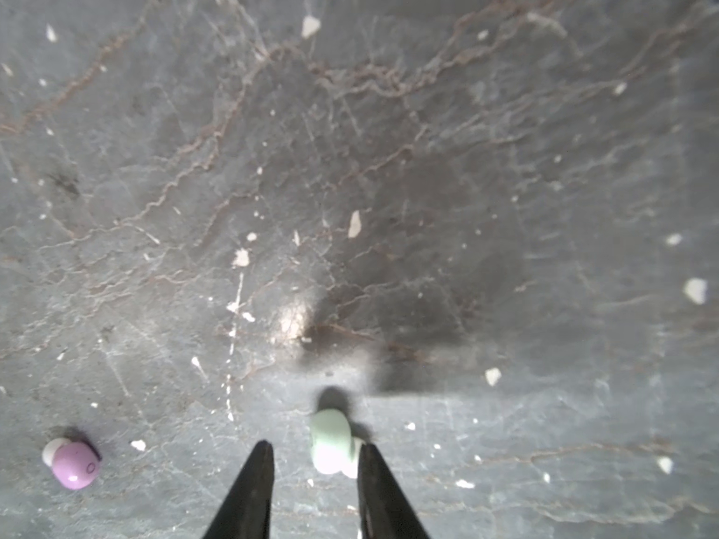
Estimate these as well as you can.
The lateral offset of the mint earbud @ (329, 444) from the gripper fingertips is 0.6 cm right.
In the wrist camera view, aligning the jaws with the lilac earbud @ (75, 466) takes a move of 11.4 cm left and 5.5 cm down.
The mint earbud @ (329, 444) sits 11.2 cm from the camera.
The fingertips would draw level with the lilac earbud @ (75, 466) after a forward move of 3.5 cm.
